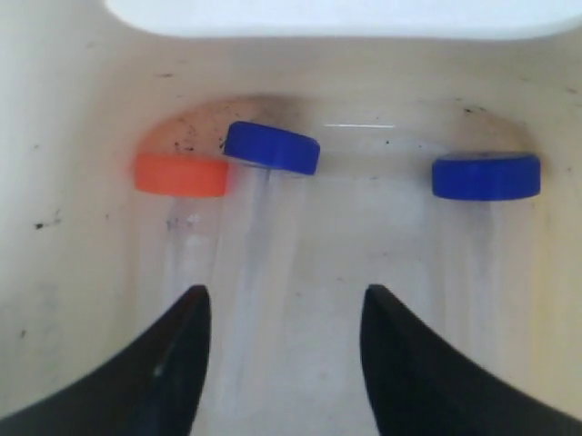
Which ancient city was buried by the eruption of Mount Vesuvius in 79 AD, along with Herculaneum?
The city of Pompeii was buried by the eruption.
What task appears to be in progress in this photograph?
Picking up a capped tube
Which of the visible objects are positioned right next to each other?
The tube with the red-orange cap is next to a tube with a blue cap.
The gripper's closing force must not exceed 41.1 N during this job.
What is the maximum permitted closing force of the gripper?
41.1 N
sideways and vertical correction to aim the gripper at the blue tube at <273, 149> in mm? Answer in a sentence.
Go 5 mm to the left and 34 mm up.
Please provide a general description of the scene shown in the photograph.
Three clear tubes lie in a pale, off-white container, two with blue caps and one with a red-orange cap. Two dark gripper fingers extend into view from the bottom edge, and a white edge crosses the top of the image. Several small dark specks are visible on the container's surface.
